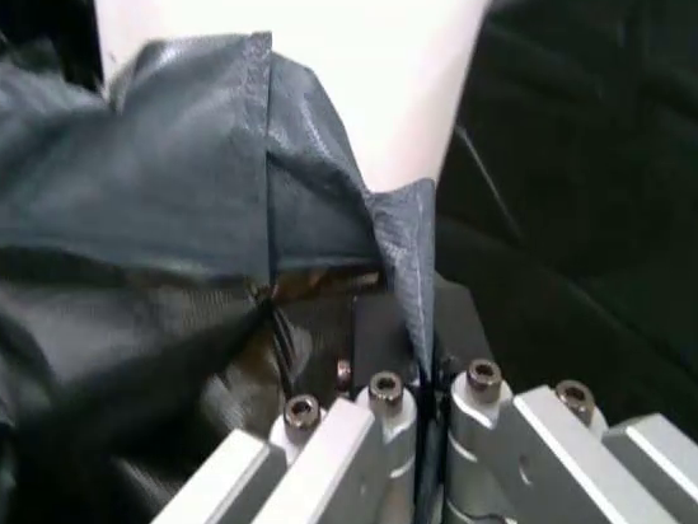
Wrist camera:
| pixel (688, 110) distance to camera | 10 in |
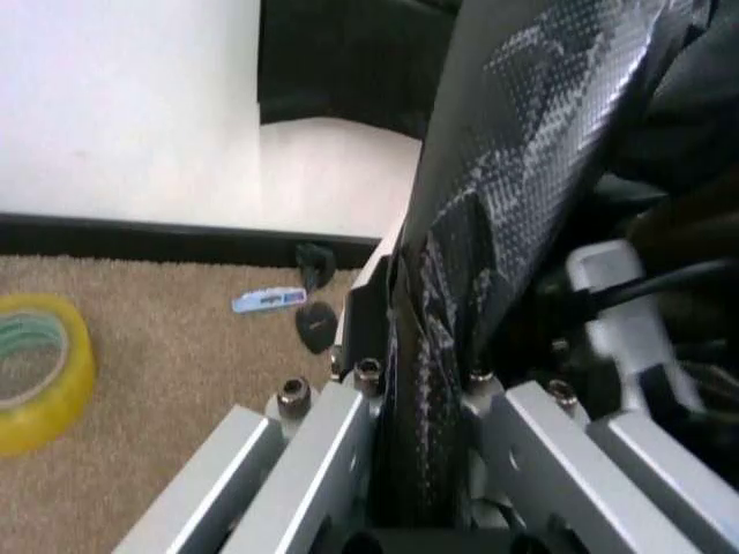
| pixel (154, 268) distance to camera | 20 in |
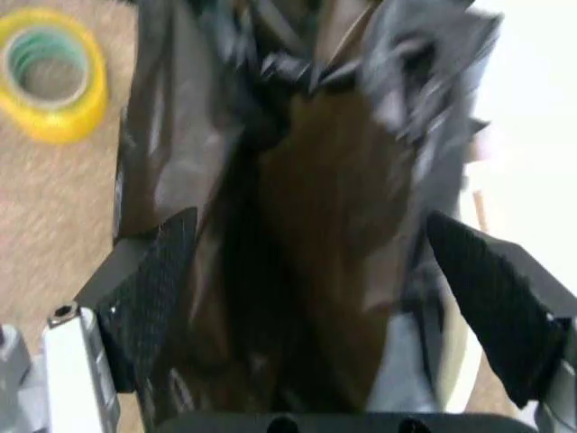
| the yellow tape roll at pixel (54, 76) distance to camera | 16 in |
